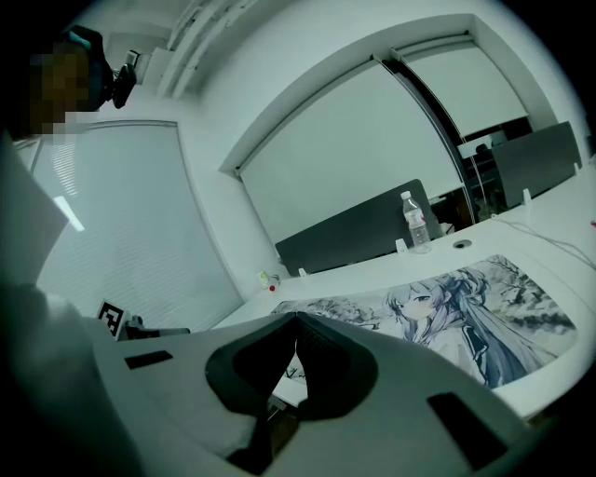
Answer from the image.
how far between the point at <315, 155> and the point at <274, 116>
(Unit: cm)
About 39.4 centimeters apart.
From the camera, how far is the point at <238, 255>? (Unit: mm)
The depth is 916 millimeters.
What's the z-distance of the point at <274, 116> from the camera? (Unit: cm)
Looks like 72.4 centimeters.
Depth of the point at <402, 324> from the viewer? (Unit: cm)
Maybe 22.3 centimeters.
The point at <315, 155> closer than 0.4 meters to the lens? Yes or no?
No
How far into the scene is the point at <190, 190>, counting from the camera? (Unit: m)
0.804 meters or so.
